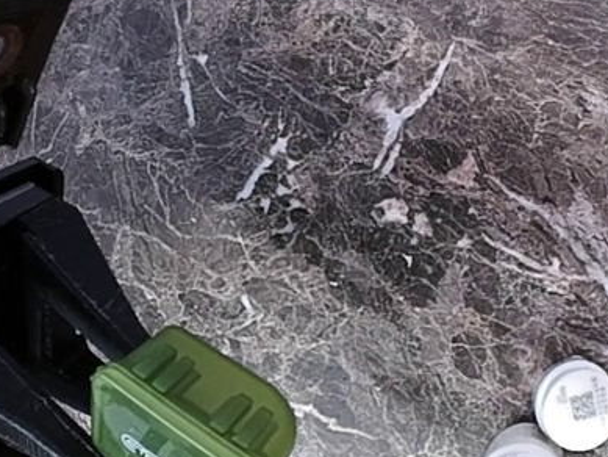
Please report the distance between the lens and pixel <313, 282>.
244 mm
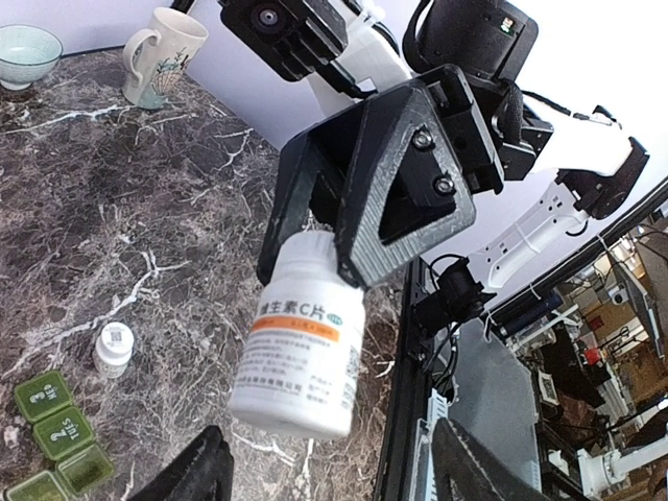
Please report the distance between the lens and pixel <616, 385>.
2870 mm
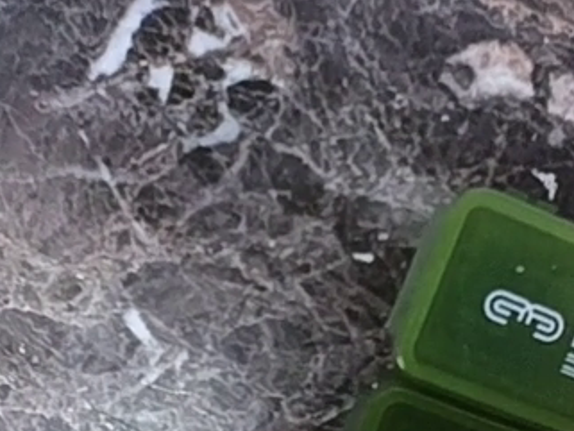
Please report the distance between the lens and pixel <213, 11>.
118 mm
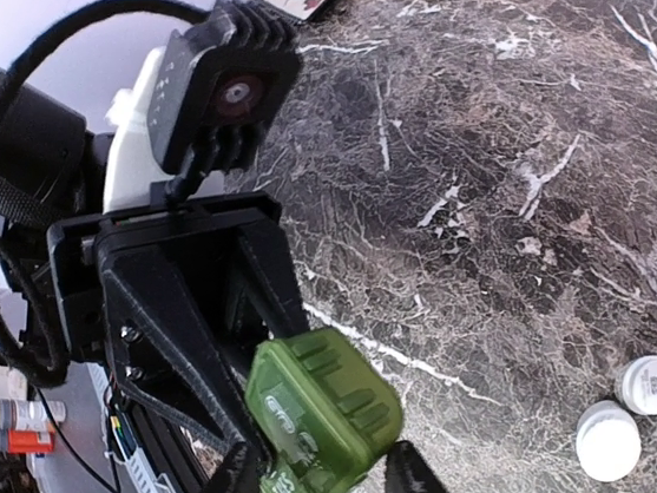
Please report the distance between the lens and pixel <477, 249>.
251 mm
